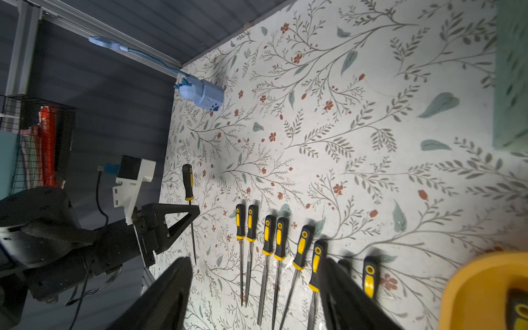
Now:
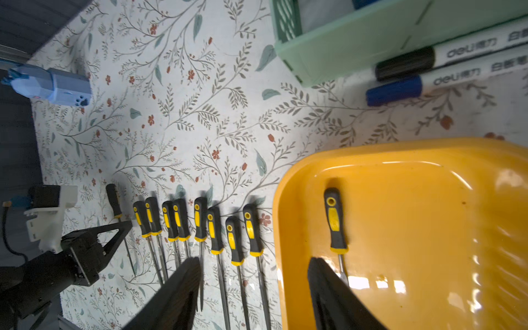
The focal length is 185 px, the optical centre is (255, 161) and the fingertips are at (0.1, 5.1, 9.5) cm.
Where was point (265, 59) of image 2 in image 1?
[437, 107]
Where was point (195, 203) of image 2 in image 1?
[302, 229]
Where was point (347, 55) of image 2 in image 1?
out of view
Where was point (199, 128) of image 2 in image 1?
[324, 157]
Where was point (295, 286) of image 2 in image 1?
out of view
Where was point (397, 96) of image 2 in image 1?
out of view
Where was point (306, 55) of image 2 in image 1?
out of view
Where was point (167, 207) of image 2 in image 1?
[270, 221]
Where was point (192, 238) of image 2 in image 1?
[287, 260]
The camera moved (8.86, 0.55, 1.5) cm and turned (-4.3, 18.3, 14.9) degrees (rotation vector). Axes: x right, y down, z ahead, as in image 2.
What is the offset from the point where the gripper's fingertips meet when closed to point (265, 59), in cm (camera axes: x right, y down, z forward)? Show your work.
Same point in image 1: (437, 107)
Lens distortion: small
Without the rotation = (437, 107) rotated by (4.3, -18.3, -14.9) degrees = (333, 73)
Disparity in x = 333 - 265 = 68 px
Pixels from centre = 333 - 255 = 78 px
Depth = (focal length · move right - pixels from centre · move ahead) / disparity = (185 · 8.86 - 78 · 1.5) / 68 = (1639.1 - 117) / 68 = 1522.1 / 68 = 22.4 cm
Right of the camera ≈ 1.2 cm
Down from the camera ≈ -11.5 cm
From the fingertips = (right, down, depth) - fingertips = (1.2, -11.5, 22.4) - (0.1, 5.1, 9.5) = (1.1, -16.6, 12.9) cm
Between the fingers? no
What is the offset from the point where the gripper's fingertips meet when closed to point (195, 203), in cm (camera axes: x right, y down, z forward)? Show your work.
Same point in image 1: (302, 229)
Lens distortion: small
Without the rotation = (302, 229) rotated by (4.3, -18.3, -14.9) degrees = (255, 205)
Disparity in x = 255 - 195 = 60 px
Pixels from centre = 255 - 255 = 0 px
Depth = (focal length · move right - pixels from centre · move ahead) / disparity = (185 · 8.86 - 0 · 1.5) / 60 = (1639.1 - 0) / 60 = 1639.1 / 60 = 27.3 cm
Right of the camera ≈ -9.0 cm
Down from the camera ≈ 5.8 cm
From the fingertips = (right, down, depth) - fingertips = (-9.0, 5.8, 27.3) - (0.1, 5.1, 9.5) = (-9.1, 0.7, 17.8) cm
Between the fingers? no
